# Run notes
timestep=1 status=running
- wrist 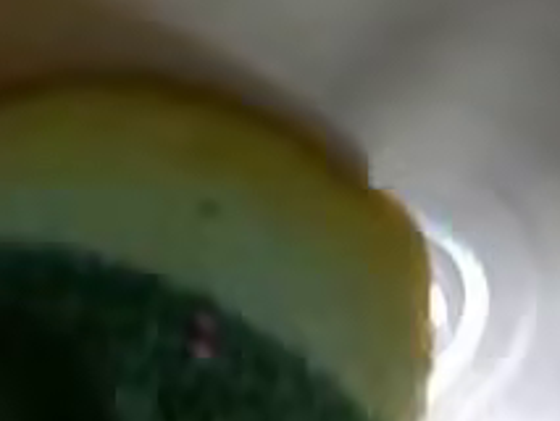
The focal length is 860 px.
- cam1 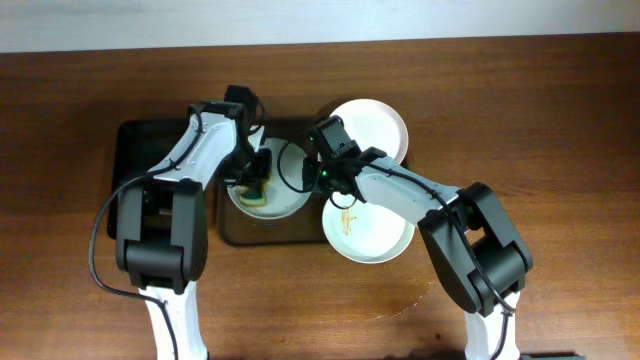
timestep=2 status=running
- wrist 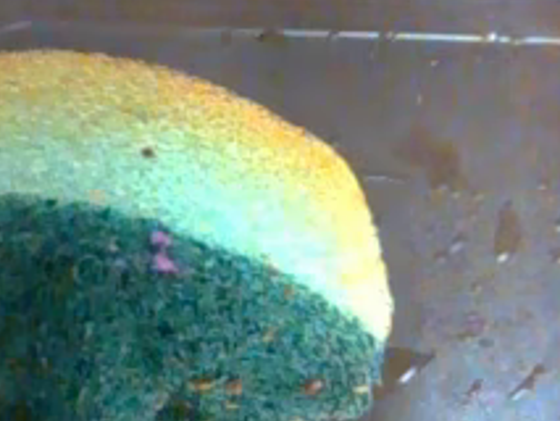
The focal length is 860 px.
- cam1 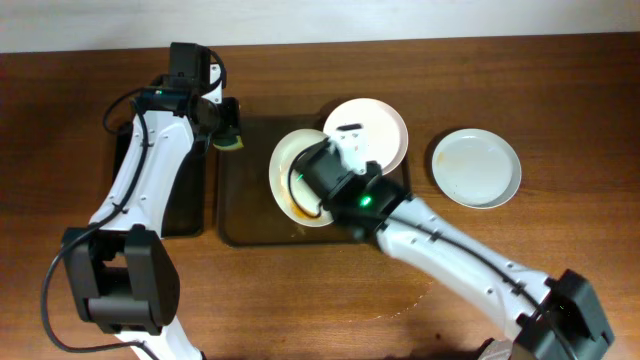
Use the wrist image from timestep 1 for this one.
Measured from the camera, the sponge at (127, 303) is 8 cm away.
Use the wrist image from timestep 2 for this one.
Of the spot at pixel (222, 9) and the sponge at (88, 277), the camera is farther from the spot at pixel (222, 9).
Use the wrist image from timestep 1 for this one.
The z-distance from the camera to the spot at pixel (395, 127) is 9 cm.
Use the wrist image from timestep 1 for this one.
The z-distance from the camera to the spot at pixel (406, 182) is 10 cm.
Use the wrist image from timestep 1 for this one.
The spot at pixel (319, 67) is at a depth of 9 cm.
